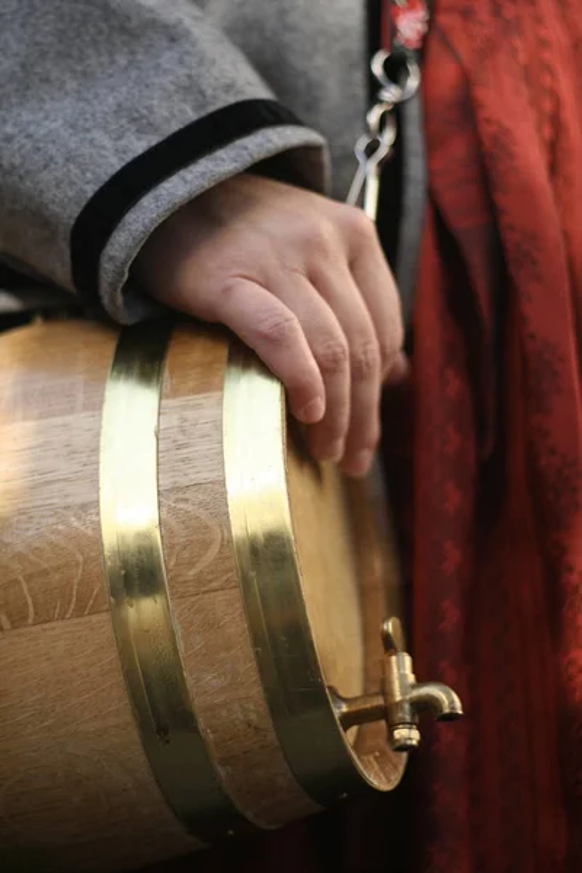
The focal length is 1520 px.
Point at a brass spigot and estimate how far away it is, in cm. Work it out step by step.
Position in the image: (399, 696)
Opposite edges: (331, 688), (451, 720)
Size in the image = √((451 - 331)² + (720 - 688)²) = 124 px
True size ≈ 5.3 cm
Distance from the camera = focal length · true size / size in the image = 1520 · 5.3 / 124 = 65.0 cm
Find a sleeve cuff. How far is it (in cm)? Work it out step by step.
Position in the image: (176, 188)
Opposite edges: (72, 269), (290, 112)
Size in the image = √((290 - 72)² + (269 - 112)²) = 269 px
True size ≈ 11.9 cm
Distance from the camera = focal length · true size / size in the image = 1520 · 11.9 / 269 = 67.2 cm
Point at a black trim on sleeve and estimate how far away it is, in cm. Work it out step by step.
Position in the image: (157, 173)
Opposite edges: (73, 249), (274, 101)
Size in the image = √((274 - 73)² + (249 - 101)²) = 250 px
True size ≈ 11.1 cm
Distance from the camera = focal length · true size / size in the image = 1520 · 11.1 / 250 = 67.5 cm
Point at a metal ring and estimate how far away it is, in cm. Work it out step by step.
Position in the image: (152, 591)
Opposite edges: (121, 333), (195, 835)
Size in the image = √((195 - 121)² + (835 - 333)²) = 507 px
True size ≈ 20.4 cm
Distance from the camera = focal length · true size / size in the image = 1520 · 20.4 / 507 = 61.2 cm
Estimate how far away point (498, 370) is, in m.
0.769
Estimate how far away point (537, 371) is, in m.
0.720
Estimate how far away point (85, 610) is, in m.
0.605
